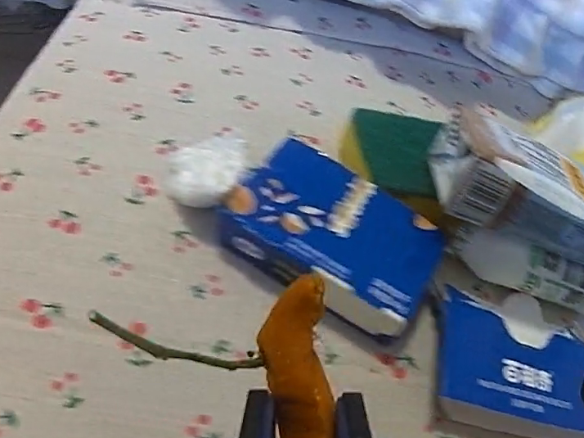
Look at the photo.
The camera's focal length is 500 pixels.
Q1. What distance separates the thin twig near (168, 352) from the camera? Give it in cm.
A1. Roughly 18.8 centimeters.

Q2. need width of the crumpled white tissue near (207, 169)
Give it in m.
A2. Roughly 0.041 meters.

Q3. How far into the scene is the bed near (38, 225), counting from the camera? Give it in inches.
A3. Roughly 7.9 inches.

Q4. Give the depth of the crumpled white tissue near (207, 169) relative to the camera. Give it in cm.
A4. Roughly 21.4 centimeters.

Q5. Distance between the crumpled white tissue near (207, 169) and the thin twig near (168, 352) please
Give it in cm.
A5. Roughly 8.1 centimeters.

